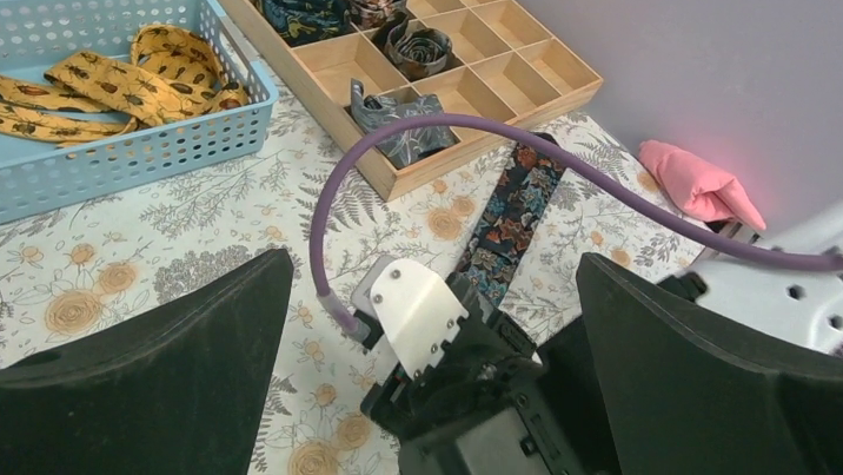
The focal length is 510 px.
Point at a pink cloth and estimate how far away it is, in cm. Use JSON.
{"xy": [707, 192], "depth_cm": 75.5}
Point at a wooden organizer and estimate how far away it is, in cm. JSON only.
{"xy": [516, 80], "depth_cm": 80.4}
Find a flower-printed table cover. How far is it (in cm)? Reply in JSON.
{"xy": [51, 275], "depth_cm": 42.9}
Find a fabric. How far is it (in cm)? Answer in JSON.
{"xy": [159, 91], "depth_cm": 54.0}
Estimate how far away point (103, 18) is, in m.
0.55
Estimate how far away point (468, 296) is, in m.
0.37
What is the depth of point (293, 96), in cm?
64.6
